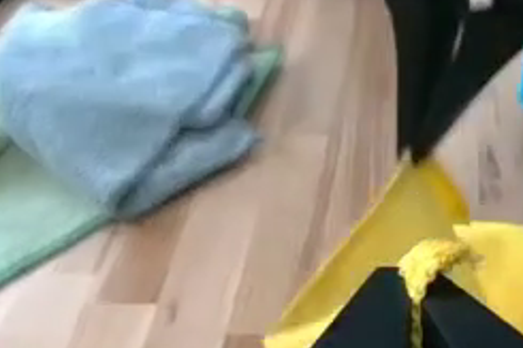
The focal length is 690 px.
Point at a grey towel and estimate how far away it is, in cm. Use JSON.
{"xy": [120, 71], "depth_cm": 48.7}
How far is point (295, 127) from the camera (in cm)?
47.7
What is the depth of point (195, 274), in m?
0.40
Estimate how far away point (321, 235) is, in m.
0.40
